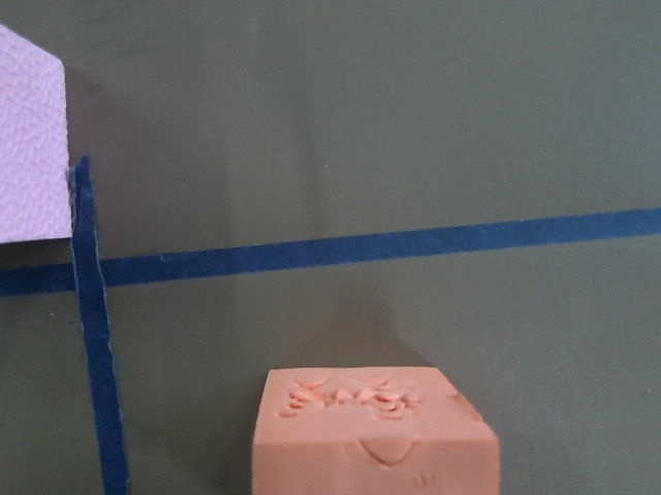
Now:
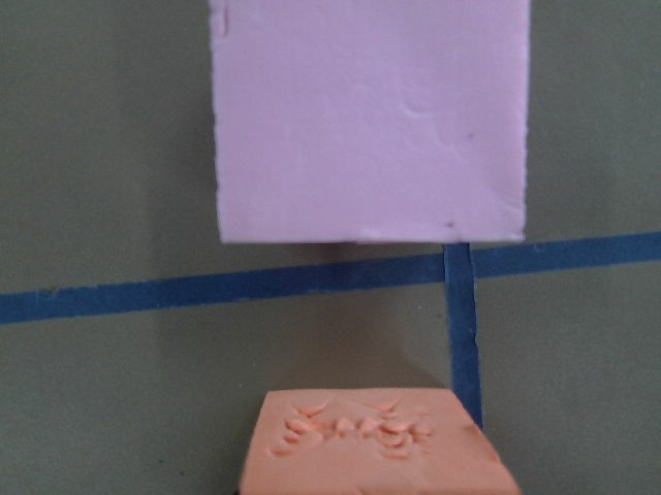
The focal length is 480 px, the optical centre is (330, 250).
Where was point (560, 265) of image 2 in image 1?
[186, 274]
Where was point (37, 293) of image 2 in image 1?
out of view
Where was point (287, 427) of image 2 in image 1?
moved
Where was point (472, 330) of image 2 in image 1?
[104, 336]
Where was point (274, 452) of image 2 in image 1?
moved
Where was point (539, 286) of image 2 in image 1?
[167, 294]
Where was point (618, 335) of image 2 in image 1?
[248, 341]
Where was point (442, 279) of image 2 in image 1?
[71, 288]
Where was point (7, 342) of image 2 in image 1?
out of view
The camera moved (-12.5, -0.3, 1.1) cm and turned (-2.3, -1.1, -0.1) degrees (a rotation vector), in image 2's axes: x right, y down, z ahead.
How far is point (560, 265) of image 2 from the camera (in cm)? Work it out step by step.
Same point in image 1: (186, 274)
Lens distortion: small
Without the rotation = (186, 274) rotated by (2.3, 1.1, 0.1) degrees = (196, 254)
Shift in x = 196 - 560 = -364 px
Pixels from centre = 196 - 330 = -134 px
Depth = (focal length · move right - pixels from centre · move ahead) / shift = (480 · (-12.5) - (-134) · 1.1) / (-364) = (-6000 - (-147.4)) / (-364) = -5852.6 / (-364) = 16.1 cm
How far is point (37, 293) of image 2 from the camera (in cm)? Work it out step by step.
Same point in image 1: out of view, so can't triangulate
Depth ≈ 15.4 cm
